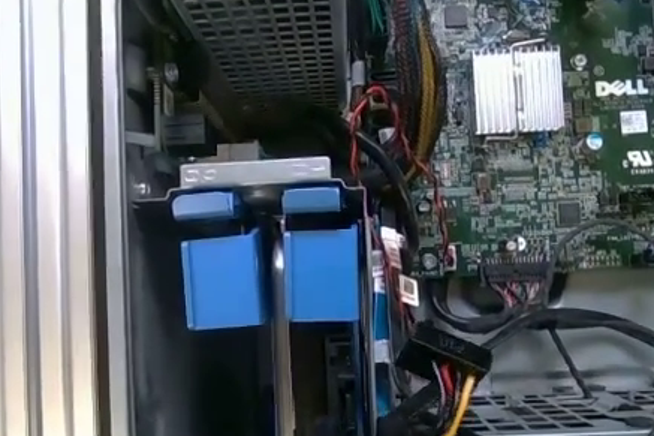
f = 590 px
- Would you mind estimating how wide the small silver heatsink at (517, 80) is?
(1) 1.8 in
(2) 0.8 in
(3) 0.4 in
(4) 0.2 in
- (1) 1.8 in
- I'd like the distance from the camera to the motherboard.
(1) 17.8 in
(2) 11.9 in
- (2) 11.9 in
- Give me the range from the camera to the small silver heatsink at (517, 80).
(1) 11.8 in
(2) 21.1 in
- (1) 11.8 in
